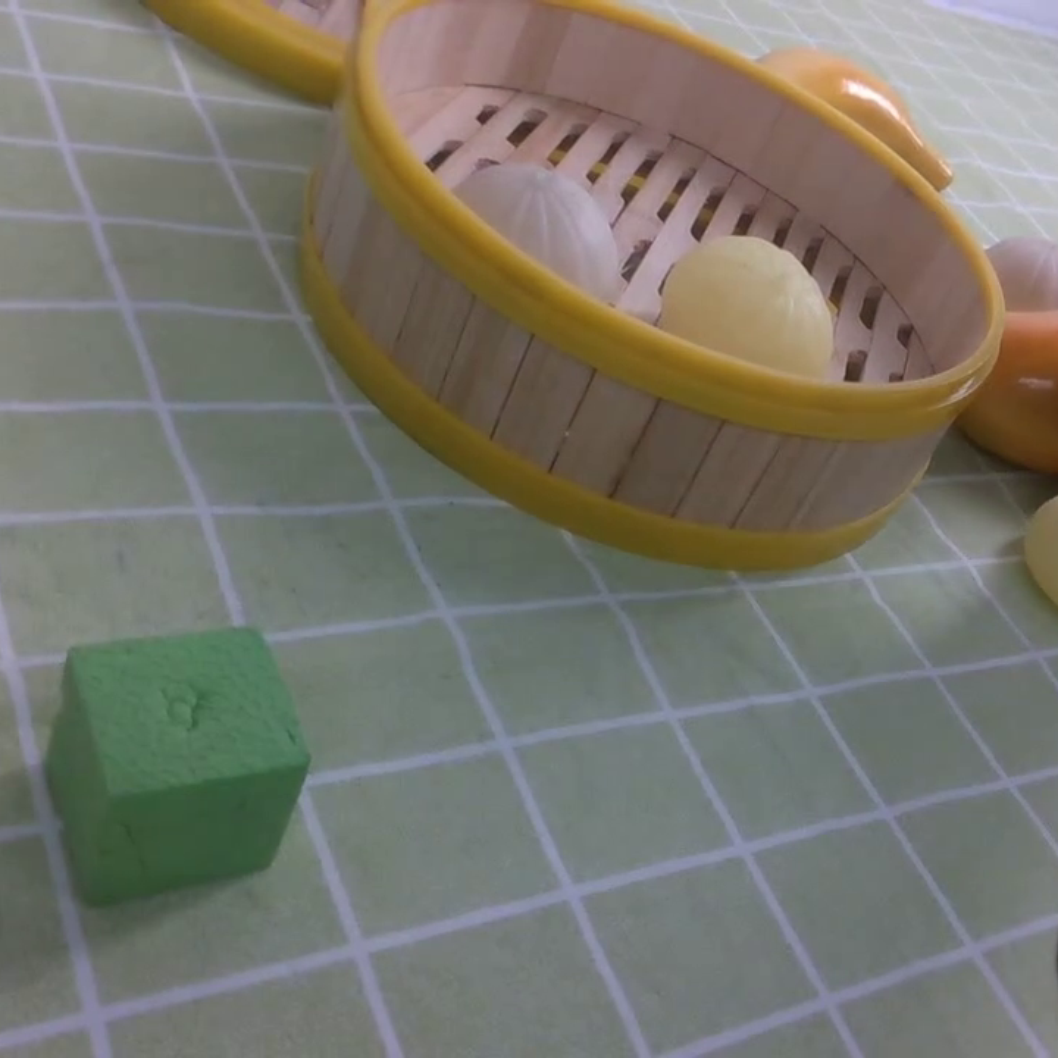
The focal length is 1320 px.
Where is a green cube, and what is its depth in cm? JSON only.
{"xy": [174, 751], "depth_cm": 23.0}
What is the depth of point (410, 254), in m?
0.345
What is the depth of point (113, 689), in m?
0.233
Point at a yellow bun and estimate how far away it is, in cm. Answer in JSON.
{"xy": [742, 299], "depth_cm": 37.8}
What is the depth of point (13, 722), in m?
0.258
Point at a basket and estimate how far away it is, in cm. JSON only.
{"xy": [709, 460], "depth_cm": 35.0}
